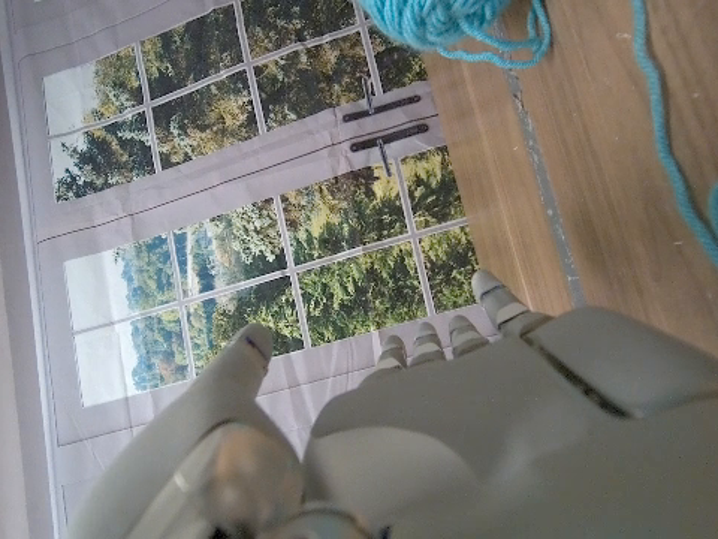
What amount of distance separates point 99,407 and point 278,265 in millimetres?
372

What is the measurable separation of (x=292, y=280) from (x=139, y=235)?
0.931 ft

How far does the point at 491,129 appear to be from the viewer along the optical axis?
0.315m

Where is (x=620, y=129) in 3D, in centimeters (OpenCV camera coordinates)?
(12.1, -6.0, 15.6)

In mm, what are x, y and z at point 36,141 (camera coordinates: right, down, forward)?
(-597, -217, 625)

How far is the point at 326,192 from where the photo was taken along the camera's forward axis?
21.00 inches

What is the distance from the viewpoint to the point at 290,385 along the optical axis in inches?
20.34

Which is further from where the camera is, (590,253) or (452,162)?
(452,162)

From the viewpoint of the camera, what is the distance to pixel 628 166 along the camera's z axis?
156 mm

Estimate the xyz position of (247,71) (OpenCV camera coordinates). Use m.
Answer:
(-0.189, -0.309, 0.574)

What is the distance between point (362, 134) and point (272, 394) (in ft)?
1.322

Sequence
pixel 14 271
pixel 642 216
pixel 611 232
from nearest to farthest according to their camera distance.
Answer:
pixel 642 216, pixel 611 232, pixel 14 271

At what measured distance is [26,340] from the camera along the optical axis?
57.8 cm

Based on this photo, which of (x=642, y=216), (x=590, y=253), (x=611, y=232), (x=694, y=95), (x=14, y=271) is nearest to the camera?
(x=694, y=95)

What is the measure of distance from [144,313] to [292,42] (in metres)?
0.486

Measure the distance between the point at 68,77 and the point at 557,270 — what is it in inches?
33.72

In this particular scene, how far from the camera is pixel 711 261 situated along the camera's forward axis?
12.6 cm

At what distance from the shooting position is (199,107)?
582mm

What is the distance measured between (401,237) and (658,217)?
0.378m

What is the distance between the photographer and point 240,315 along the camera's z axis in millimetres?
538

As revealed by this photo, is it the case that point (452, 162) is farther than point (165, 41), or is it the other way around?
point (165, 41)

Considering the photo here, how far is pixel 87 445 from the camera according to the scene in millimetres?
544

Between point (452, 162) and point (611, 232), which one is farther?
point (452, 162)
